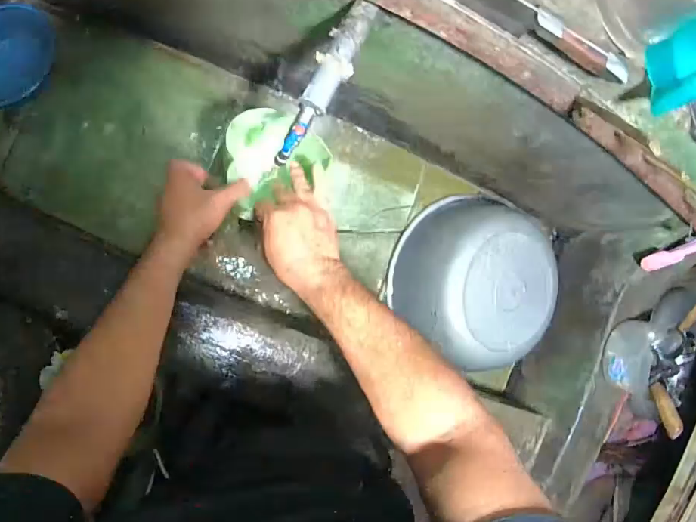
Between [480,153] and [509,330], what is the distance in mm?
326

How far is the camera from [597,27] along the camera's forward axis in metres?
0.402

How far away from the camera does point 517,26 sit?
0.448 metres

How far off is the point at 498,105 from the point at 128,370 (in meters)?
0.588

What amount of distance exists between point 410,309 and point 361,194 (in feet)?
0.794

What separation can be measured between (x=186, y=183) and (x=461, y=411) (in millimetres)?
395

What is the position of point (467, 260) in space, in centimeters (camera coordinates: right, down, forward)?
(21.5, 0.4, 81.8)

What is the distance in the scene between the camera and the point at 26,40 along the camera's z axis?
0.643m

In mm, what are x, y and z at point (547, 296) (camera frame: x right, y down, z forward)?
(392, 78, 852)

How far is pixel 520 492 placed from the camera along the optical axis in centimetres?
30.0

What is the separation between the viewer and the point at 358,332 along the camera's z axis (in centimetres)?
45.8

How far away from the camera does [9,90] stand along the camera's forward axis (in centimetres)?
65.5

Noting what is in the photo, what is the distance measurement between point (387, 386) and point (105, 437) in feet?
0.832

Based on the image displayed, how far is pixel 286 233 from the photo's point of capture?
0.515 m

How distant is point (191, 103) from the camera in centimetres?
80.8

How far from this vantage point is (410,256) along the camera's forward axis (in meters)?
0.910

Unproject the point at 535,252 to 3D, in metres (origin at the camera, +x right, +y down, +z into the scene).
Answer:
(0.357, -0.005, 0.834)

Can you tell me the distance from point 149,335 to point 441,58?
48.7 cm

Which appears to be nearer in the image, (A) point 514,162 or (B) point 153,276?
(B) point 153,276
